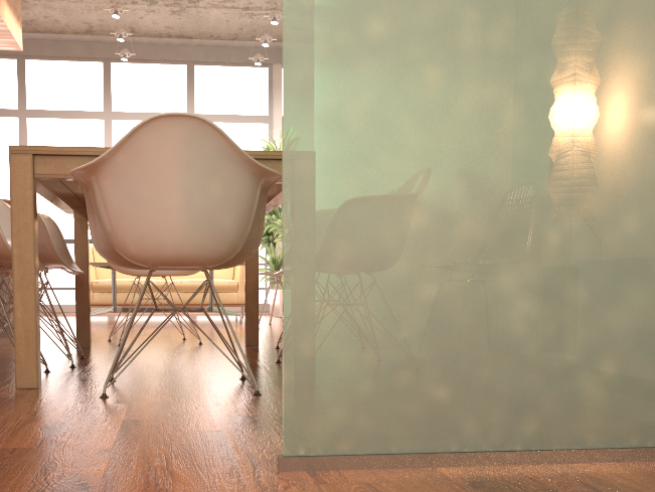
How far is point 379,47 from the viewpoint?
1700mm

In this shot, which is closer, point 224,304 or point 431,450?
point 431,450

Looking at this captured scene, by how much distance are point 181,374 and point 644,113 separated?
2168mm

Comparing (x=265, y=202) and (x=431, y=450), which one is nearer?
(x=431, y=450)

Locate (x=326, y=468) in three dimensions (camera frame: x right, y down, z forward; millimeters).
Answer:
(-1, 418, 1638)

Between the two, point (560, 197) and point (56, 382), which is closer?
point (560, 197)

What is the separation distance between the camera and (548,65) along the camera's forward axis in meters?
1.76

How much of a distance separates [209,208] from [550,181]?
1310 mm

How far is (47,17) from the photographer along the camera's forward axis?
10.4 m

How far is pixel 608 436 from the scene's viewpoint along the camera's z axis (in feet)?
5.74

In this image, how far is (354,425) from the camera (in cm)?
166

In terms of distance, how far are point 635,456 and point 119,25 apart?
999 centimetres

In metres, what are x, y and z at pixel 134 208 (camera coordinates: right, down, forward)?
(-0.60, -0.11, 2.77)

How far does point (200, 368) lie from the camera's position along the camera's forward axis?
12.1 ft

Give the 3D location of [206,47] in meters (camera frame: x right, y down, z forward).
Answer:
(-1.50, -2.43, 11.35)

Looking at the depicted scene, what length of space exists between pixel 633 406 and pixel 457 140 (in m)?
0.63

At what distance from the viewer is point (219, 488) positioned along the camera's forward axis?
148 cm

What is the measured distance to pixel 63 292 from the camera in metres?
10.9

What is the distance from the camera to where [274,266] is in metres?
10.5

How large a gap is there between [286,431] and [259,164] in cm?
134

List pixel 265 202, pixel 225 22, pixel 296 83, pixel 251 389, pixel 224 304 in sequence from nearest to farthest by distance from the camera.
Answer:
pixel 296 83
pixel 251 389
pixel 265 202
pixel 224 304
pixel 225 22

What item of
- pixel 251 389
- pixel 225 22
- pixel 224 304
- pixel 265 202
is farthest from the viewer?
pixel 225 22

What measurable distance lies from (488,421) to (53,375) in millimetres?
2171
